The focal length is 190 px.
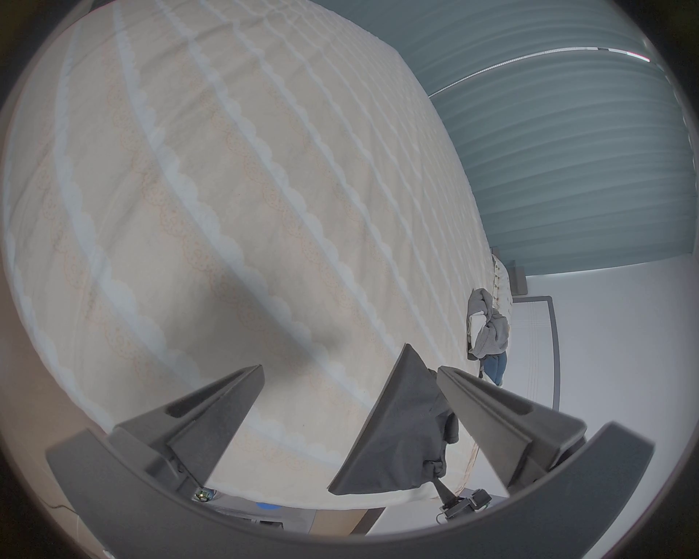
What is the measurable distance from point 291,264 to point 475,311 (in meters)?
0.58

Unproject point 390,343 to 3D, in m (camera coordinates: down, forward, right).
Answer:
(0.085, 0.239, 0.055)

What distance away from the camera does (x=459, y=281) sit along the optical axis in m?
0.47

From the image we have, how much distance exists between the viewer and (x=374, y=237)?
0.23 m

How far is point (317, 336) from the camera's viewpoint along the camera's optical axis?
0.542 ft

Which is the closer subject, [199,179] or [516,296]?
[199,179]

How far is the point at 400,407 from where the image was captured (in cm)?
22.0

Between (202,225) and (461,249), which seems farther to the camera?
(461,249)

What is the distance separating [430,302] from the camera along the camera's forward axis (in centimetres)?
33.3

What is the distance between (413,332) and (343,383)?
15.0cm

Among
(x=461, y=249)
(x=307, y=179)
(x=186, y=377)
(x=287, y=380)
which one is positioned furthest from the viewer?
(x=461, y=249)

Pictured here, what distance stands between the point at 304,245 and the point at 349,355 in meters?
0.12

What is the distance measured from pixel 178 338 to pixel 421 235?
1.167ft

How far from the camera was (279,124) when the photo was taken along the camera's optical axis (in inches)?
5.96

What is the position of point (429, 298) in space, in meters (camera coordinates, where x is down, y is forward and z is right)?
(0.035, 0.328, 0.146)

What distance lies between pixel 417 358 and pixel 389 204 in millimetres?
235

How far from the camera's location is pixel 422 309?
0.999ft

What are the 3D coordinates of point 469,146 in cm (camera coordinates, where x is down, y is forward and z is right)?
(-94.0, 101.2, 85.0)

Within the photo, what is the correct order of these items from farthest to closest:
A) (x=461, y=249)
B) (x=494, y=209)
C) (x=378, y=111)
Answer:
(x=494, y=209) → (x=461, y=249) → (x=378, y=111)

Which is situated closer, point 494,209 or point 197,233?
point 197,233

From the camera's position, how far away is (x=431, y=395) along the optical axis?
0.913 feet

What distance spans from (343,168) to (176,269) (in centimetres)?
19.9

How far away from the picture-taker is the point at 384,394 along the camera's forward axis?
0.710 feet
